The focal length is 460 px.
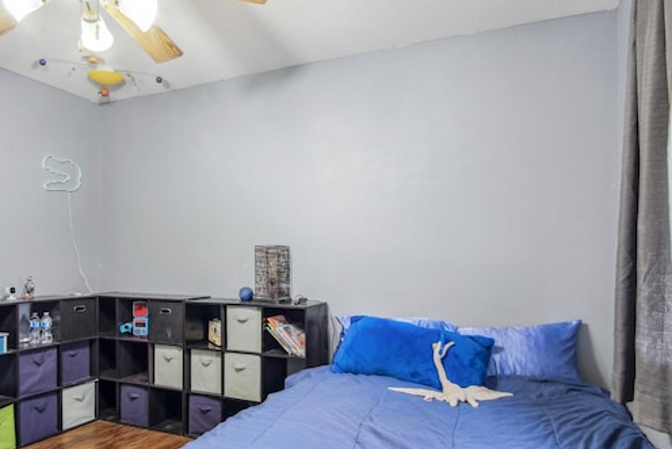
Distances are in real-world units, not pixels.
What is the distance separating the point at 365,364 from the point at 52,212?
2.60 metres

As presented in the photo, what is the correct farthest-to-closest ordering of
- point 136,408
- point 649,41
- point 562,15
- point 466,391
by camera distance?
point 136,408
point 562,15
point 466,391
point 649,41

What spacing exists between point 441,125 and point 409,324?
1191 mm

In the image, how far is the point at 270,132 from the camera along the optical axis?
10.5ft

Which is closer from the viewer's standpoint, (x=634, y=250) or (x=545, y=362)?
(x=634, y=250)

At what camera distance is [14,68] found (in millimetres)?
3066

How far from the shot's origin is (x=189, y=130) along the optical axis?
3465mm

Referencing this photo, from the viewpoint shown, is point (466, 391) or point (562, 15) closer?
point (466, 391)

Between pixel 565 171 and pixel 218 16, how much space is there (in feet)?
6.65

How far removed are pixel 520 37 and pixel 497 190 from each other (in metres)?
0.85

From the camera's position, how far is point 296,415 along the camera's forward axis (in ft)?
5.70

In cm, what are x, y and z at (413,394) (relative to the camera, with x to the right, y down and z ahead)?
(35, 77, 205)

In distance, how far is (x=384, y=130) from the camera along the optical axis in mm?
2908

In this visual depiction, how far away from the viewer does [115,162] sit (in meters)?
3.69

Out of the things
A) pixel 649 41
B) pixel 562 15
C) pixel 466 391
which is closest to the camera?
pixel 649 41

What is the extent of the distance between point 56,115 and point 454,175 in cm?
293

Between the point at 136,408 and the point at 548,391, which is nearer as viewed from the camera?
the point at 548,391

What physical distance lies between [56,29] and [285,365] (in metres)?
2.39

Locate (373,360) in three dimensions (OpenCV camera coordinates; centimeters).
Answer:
(19, 70, 236)

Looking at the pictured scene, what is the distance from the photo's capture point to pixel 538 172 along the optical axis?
2.58m

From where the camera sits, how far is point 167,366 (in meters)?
3.00

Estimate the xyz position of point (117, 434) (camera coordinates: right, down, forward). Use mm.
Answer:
(-1461, 1403, 2908)

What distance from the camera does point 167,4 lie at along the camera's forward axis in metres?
2.33
